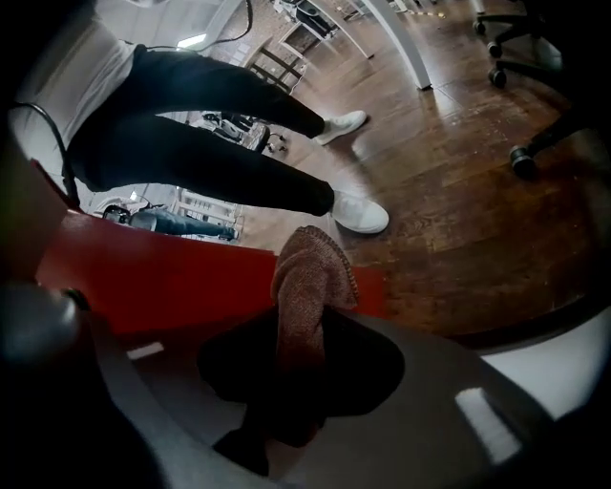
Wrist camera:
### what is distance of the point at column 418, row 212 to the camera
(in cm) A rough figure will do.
Approximately 30 cm

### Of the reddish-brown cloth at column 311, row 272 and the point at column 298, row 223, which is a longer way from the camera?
The point at column 298, row 223

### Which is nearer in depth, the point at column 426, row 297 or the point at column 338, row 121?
The point at column 426, row 297

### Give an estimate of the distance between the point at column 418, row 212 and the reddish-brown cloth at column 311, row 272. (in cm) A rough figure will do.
Approximately 36 cm

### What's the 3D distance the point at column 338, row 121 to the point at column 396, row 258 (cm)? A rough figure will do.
Approximately 59 cm

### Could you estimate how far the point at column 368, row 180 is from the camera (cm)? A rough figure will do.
Approximately 43 cm

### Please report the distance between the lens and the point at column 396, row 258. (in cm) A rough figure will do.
Approximately 34 cm

